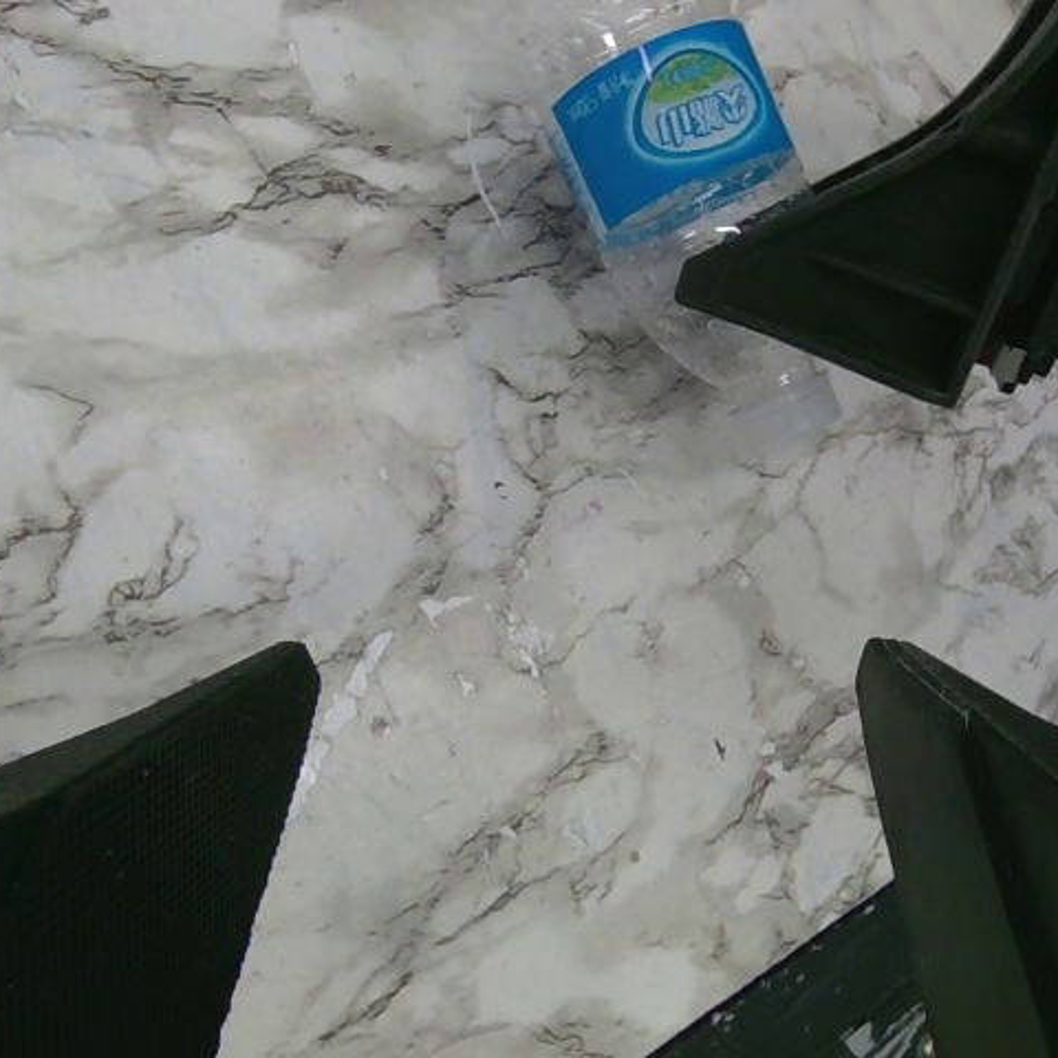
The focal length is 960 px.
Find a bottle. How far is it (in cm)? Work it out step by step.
Position in the image: (671, 137)
Edge pixels: (602, 254), (804, 176)
Span in the image = sqrt((804 - 602)^2 + (254 - 176)^2) = 217 px
Actual span: about 6.1 cm
Depth = focal length * actual span / span in the image = 960 * 6.1 / 217 = 27.0 cm
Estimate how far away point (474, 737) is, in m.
0.302
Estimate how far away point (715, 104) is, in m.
0.257
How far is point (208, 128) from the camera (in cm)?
26.0
